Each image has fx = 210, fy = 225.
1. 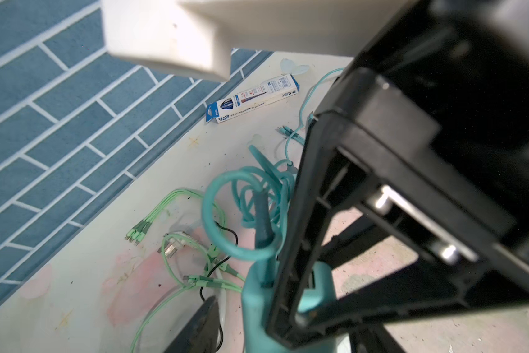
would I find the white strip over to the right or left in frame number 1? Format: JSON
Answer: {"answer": "left"}
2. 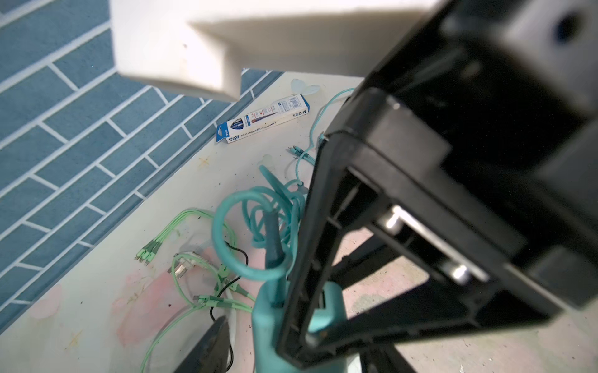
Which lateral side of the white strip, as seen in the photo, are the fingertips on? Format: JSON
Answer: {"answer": "right"}
